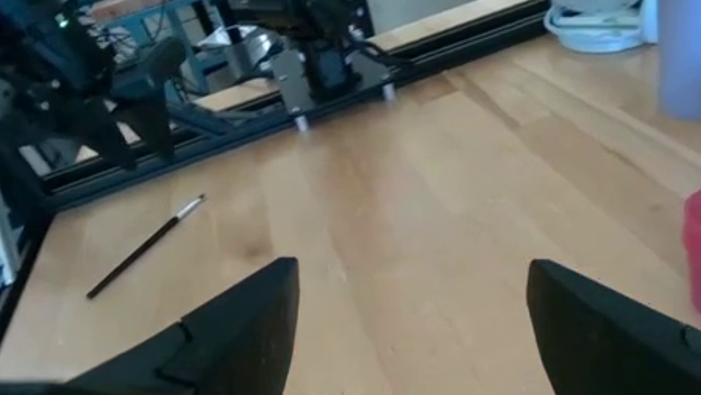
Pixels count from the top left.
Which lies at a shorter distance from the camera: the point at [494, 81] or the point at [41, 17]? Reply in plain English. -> It looks like the point at [41, 17] is nearer.
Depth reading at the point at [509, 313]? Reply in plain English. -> Around 12.2 in.
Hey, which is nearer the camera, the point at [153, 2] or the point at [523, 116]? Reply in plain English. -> It looks like the point at [523, 116] is nearer.
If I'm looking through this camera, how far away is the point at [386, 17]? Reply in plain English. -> Around 124.0 in.
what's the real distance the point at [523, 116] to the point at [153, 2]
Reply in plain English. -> That's roughly 58.1 in.
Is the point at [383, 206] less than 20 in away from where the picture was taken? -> Yes
